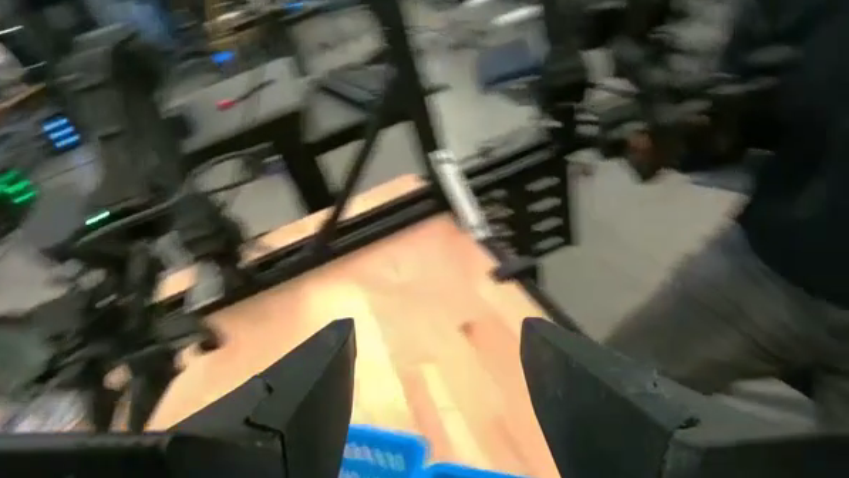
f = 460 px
how far r the fingers from the blue tray near (383, 453)
(in cm) Return JSON.

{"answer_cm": 15.6}

